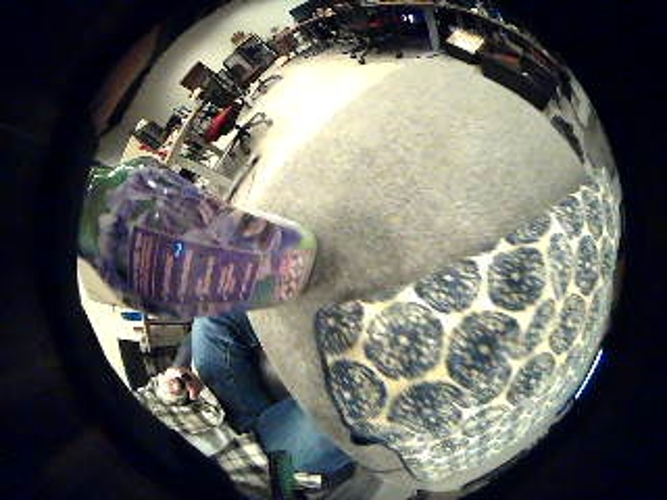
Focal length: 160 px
Compute the depth of pixel 290,271 in camera coordinates.
Answer:
0.104 m
Now find how far pixel 280,269 is from pixel 299,298.
Answer:
0.044 m
What depth would a depth sensor at the camera report for pixel 307,261?
Answer:
0.119 m
Depth estimate for pixel 280,269, please.
Answer:
0.096 m
Would you say pixel 299,298 is behind pixel 276,261, depth-wise, from the camera's view? (Y/N)
Answer:
Y
Let me check the distance from pixel 307,261 to pixel 257,259.
Answer:
0.044 m
0.1 m: is pixel 257,259 farther than that from the camera? (Y/N)
Answer:
N
How far does pixel 230,238 lie from the point of view of this shot?
Answer:
0.068 m
